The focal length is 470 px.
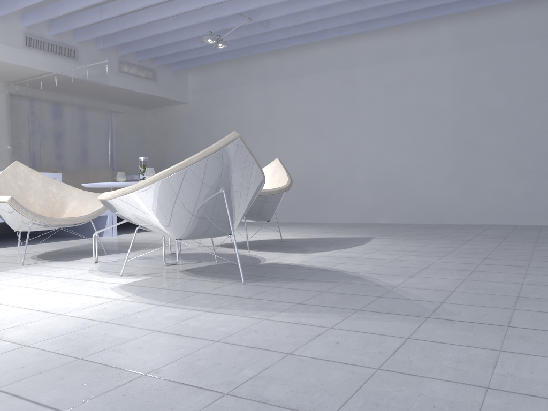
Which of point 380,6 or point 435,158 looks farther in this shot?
point 435,158

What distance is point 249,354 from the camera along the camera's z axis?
4.32 ft

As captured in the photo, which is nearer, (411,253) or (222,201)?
(222,201)

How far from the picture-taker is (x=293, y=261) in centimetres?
304

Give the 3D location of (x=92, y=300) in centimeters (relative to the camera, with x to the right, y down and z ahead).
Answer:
(-79, 41, 205)

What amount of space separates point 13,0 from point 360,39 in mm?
4192

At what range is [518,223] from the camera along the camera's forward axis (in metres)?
5.56

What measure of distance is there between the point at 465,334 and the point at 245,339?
67 cm

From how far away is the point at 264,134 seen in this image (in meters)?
7.29

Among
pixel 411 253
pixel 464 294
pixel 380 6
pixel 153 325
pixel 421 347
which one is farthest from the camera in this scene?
pixel 380 6

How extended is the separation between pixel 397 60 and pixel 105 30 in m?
3.72

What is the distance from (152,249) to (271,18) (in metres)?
3.41

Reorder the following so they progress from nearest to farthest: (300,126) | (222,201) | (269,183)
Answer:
(222,201) → (269,183) → (300,126)

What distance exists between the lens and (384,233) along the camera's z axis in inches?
194

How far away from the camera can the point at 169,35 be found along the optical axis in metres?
6.23

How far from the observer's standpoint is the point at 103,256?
3597 millimetres

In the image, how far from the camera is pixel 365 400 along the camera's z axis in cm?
101

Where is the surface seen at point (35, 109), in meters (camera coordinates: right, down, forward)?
(-3.02, -1.21, 5.99)

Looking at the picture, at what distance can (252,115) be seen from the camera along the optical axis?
7.39 m

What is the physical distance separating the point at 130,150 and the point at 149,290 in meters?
6.41

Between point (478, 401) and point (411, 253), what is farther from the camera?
point (411, 253)

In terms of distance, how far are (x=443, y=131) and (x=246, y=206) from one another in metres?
4.09

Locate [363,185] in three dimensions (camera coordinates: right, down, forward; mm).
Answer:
(1230, -268, 6512)
